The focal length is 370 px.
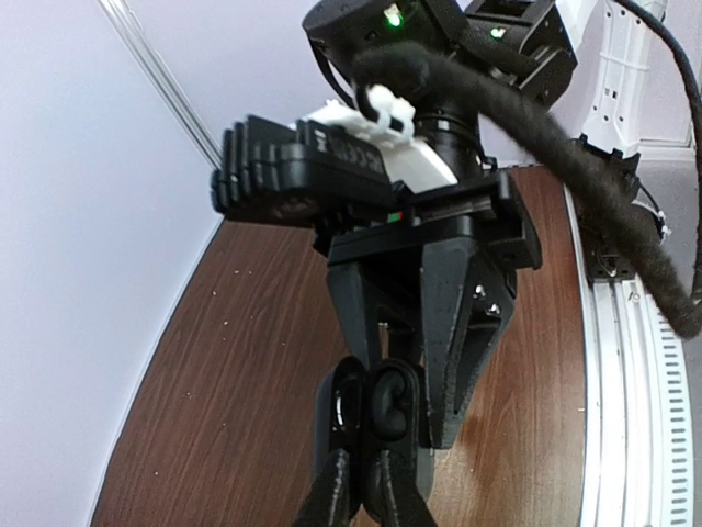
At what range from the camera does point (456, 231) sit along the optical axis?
133mm

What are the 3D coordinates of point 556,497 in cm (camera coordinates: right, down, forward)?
(19.8, 22.5, 29.0)

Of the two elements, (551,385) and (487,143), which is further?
(487,143)

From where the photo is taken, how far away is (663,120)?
463 millimetres

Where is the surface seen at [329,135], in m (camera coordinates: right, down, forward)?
(-0.008, -0.038, 0.096)

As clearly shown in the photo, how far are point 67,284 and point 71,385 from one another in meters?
0.173

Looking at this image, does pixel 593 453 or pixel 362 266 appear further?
pixel 593 453

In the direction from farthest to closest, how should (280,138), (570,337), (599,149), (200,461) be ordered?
(200,461), (570,337), (599,149), (280,138)

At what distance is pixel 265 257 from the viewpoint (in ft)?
2.184

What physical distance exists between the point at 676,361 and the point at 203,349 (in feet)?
2.254

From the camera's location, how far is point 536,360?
388 millimetres

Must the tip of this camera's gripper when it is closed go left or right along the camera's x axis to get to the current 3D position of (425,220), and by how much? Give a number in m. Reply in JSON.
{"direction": "right", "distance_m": 0.025}

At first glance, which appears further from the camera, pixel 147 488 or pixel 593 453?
pixel 147 488

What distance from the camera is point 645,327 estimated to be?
350mm

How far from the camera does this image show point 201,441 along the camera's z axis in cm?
47.1

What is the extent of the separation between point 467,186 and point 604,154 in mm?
322

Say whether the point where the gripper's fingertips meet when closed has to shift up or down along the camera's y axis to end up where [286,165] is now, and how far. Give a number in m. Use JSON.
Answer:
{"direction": "up", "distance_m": 0.079}

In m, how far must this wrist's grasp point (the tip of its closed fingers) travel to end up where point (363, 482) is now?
0.036

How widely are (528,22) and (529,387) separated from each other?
0.355m

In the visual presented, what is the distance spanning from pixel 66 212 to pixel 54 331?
7.93 inches

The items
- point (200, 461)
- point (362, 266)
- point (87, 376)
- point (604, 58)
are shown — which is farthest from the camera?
point (87, 376)

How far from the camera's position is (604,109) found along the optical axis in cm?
31.3

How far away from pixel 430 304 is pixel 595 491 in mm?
330

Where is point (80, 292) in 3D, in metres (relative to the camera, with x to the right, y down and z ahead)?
(-0.486, 0.031, 0.515)

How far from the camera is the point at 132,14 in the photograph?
0.522m

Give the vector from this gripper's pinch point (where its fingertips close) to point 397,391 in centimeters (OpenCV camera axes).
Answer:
(1.3, -1.0, 3.9)

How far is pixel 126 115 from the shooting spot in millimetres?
586
